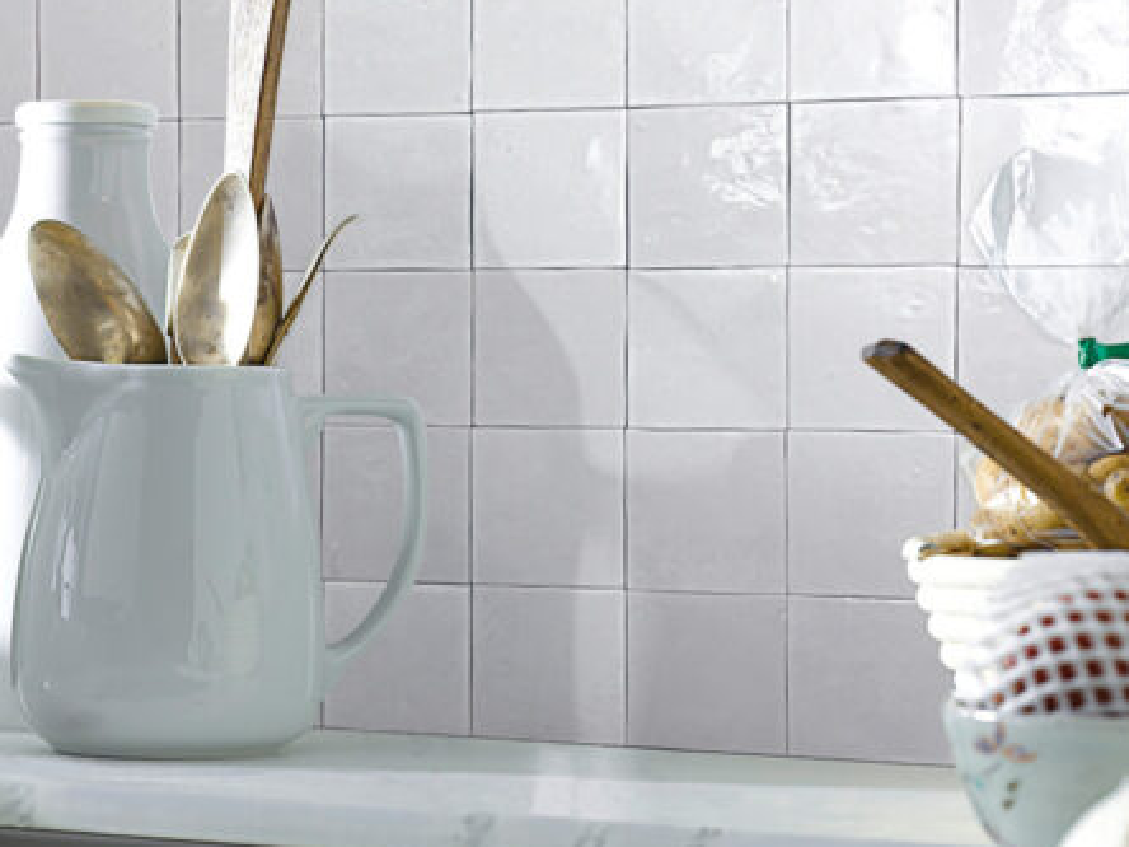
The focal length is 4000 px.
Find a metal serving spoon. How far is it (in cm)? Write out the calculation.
Pixel: (90, 301)
Edge pixels: (31, 227), (146, 364)
Size in the image = √((146 − 31)² + (364 − 227)²) = 179 px
True size ≈ 8.8 cm
Depth = focal length × true size / size in the image = 4000 × 8.8 / 179 = 196.6 cm
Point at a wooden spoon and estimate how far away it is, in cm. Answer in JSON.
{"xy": [1008, 448], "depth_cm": 152.4}
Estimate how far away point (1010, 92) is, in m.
2.181
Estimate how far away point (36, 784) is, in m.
1.865
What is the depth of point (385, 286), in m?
2.332
